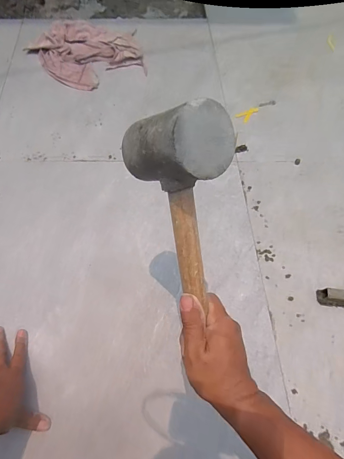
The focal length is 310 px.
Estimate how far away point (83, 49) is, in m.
0.88
